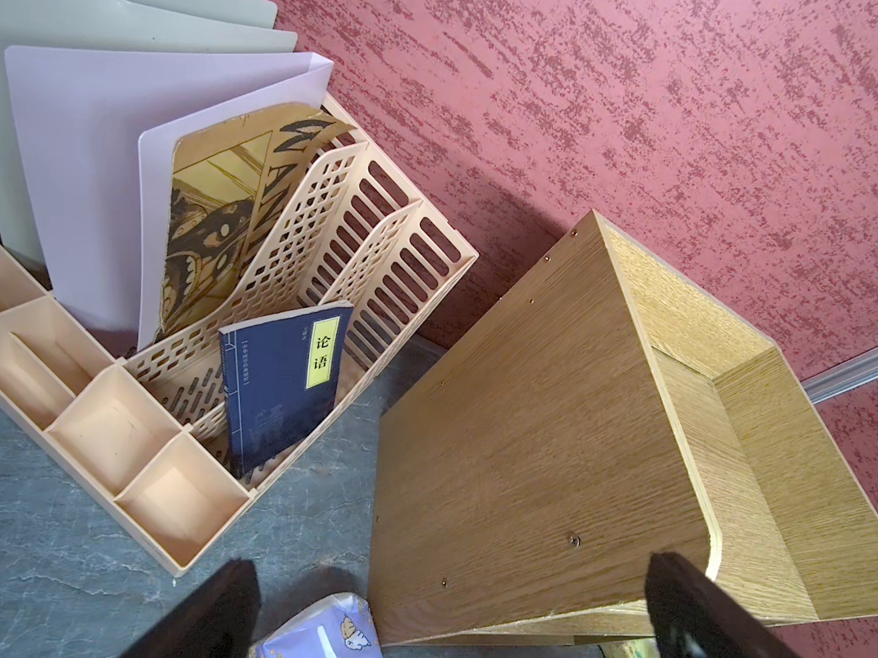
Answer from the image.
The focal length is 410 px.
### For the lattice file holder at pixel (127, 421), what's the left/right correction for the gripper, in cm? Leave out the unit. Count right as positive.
-31.7

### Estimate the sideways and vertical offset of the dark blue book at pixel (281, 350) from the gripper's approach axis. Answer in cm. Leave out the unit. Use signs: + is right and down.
[-17.2, 10.3]

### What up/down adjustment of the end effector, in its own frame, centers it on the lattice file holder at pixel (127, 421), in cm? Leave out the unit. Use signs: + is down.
15.4

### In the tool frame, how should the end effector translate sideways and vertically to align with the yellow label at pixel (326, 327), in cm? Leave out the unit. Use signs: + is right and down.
[-13.6, 9.5]

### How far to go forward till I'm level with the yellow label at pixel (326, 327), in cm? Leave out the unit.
33.5

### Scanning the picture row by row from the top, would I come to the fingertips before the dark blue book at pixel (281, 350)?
no

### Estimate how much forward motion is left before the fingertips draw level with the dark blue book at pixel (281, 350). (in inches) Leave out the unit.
11.8

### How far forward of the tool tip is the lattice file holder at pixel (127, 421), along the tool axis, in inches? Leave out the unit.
10.3

